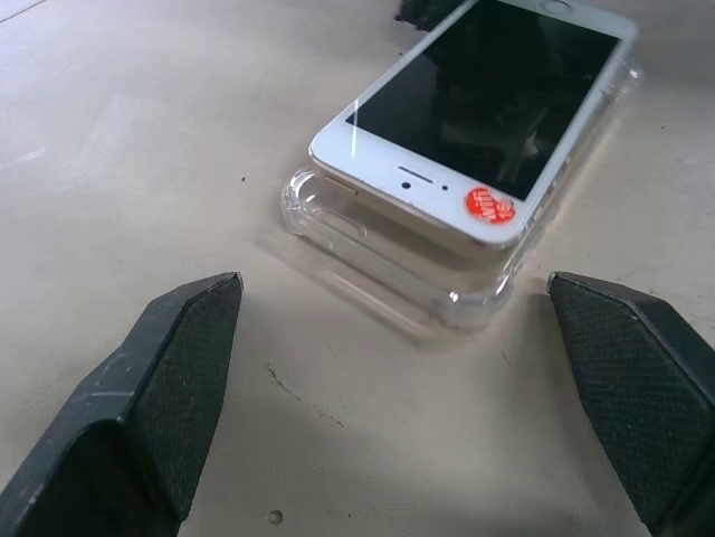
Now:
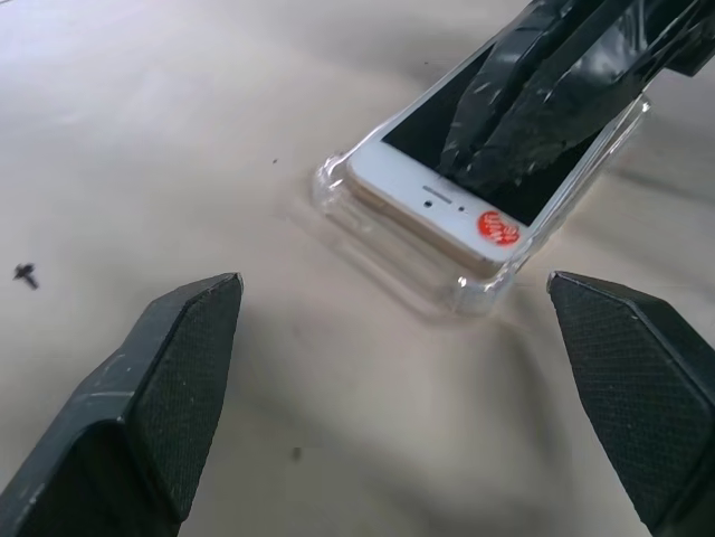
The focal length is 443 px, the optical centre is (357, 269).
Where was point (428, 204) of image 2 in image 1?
moved
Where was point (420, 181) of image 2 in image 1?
moved
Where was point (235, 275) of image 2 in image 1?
on the gripper
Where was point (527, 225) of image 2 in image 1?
moved
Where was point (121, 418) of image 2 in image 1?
on the gripper
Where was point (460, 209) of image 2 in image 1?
moved
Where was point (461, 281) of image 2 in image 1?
moved
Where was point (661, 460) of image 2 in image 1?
on the gripper
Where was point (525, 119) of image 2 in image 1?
moved
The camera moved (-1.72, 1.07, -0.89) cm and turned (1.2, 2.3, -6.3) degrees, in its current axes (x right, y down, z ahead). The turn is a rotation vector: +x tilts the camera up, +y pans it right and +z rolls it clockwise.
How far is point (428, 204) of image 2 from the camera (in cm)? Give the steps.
In image 1: it moved, so can't triangulate
Depth ≈ 11.8 cm
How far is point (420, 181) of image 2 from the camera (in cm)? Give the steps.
In image 1: it moved, so can't triangulate
Depth ≈ 12.1 cm
